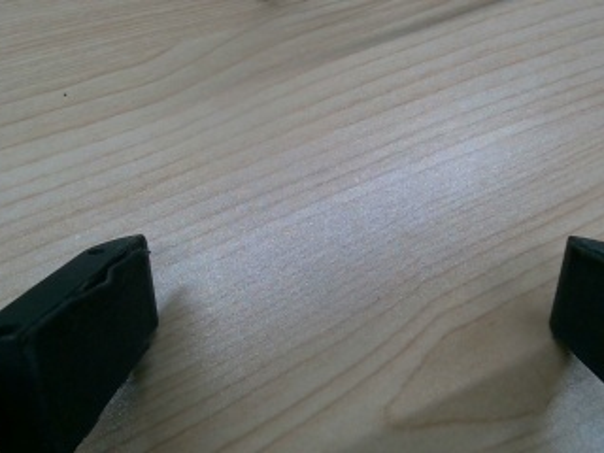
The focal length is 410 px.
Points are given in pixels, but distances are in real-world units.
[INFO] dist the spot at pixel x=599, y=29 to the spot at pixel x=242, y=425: 17.1 cm
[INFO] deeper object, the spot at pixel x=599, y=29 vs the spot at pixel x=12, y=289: the spot at pixel x=599, y=29
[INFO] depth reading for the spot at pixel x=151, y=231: 11.0 cm
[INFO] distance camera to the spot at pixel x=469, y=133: 12.2 cm
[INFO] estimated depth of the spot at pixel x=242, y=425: 8.9 cm
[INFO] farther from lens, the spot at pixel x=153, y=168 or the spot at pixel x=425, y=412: the spot at pixel x=153, y=168
